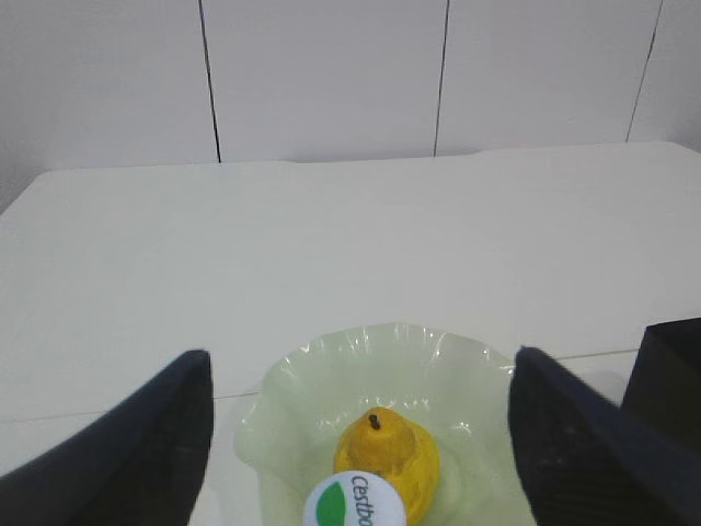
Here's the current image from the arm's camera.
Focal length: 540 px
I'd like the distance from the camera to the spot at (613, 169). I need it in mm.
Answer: 946 mm
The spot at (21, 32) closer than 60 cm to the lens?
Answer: No
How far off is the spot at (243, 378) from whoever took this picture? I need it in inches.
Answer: 18.8 in
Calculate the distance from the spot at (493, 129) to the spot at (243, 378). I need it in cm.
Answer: 74.5 cm
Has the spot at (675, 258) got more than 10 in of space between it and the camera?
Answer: Yes
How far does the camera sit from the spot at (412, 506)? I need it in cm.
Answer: 32.2 cm
